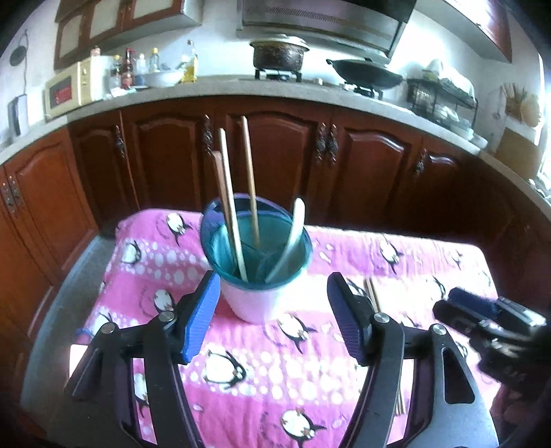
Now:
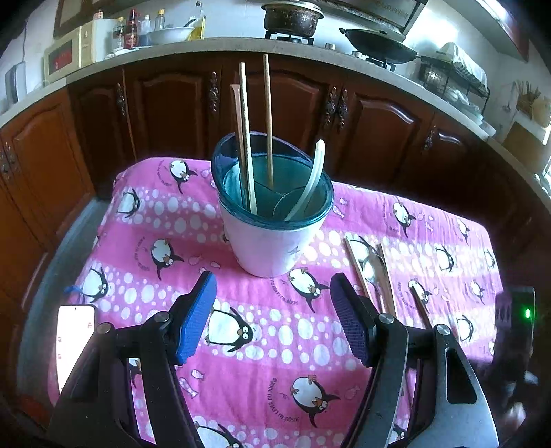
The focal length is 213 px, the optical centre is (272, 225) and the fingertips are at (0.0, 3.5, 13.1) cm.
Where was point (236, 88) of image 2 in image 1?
[218, 156]
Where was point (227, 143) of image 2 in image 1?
[214, 209]
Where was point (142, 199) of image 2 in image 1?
[143, 251]
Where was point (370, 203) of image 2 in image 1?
[356, 246]
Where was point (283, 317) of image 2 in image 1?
[273, 359]
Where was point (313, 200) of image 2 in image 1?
[294, 255]
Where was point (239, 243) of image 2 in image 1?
[230, 296]
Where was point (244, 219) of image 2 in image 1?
[230, 283]
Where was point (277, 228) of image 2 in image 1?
[260, 289]
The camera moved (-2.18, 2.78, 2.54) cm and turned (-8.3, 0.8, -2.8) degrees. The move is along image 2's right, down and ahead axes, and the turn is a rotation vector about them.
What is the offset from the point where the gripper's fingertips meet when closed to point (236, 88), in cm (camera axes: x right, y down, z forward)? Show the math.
Same point in image 1: (218, 156)
Lens distortion: too large to triangulate
Depth ≈ 17.9 cm
Right of the camera ≈ -3.6 cm
Down from the camera ≈ -13.7 cm
Offset = (right, down, depth) - fingertips = (-3.6, -13.7, 17.9) - (0.0, 3.5, 13.1) = (-3.6, -17.2, 4.8) cm
Between the fingers? no
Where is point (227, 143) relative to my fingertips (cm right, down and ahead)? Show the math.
Same point in image 1: (214, 209)
Lens distortion: too large to triangulate
Depth ≈ 19.9 cm
Right of the camera ≈ -4.6 cm
Down from the camera ≈ -8.2 cm
Offset = (right, down, depth) - fingertips = (-4.6, -8.2, 19.9) - (0.0, 3.5, 13.1) = (-4.6, -11.7, 6.8) cm
Between the fingers? no
